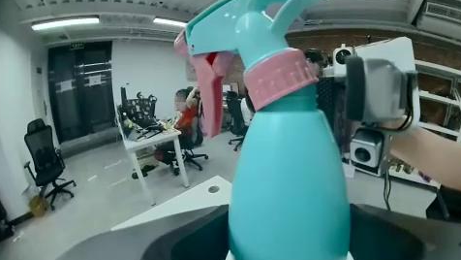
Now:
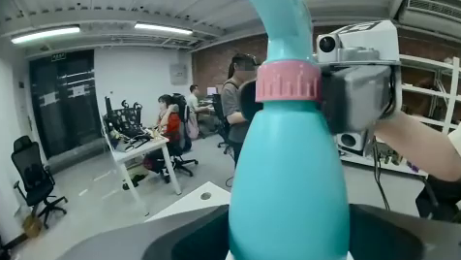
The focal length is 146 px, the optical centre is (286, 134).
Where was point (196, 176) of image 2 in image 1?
[205, 170]
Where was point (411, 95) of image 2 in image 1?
[426, 103]
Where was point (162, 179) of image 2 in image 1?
[171, 171]
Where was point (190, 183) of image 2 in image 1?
[199, 177]
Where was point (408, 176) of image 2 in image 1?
[419, 185]
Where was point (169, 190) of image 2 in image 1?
[177, 182]
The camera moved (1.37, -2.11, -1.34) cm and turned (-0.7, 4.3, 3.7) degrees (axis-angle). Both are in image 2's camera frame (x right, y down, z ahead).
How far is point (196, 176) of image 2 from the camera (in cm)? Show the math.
Same point in image 1: (205, 170)
Lens distortion: too large to triangulate
Depth ≈ 206.1 cm
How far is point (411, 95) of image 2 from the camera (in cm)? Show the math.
Same point in image 1: (426, 103)
Lens distortion: too large to triangulate
Depth ≈ 219.0 cm
